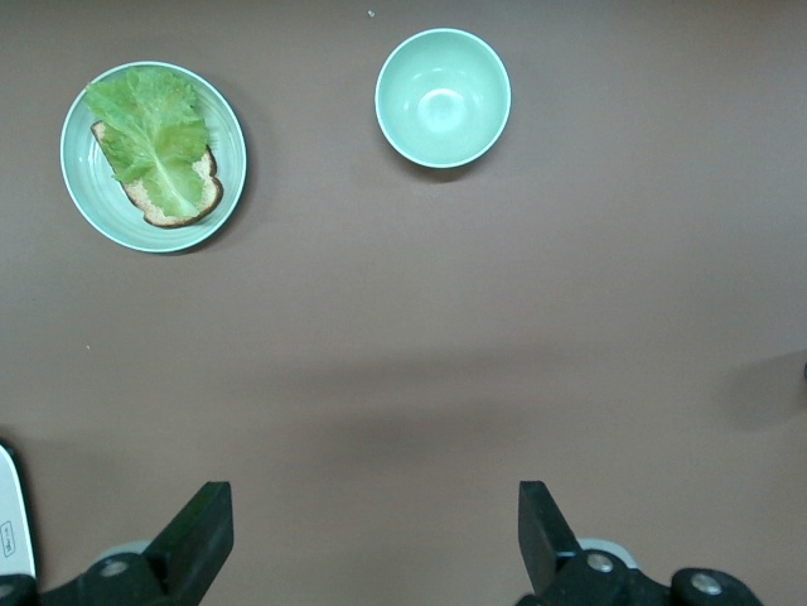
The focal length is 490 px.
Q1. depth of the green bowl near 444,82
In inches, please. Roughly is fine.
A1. 20 inches

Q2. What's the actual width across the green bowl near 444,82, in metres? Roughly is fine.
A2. 0.14 metres

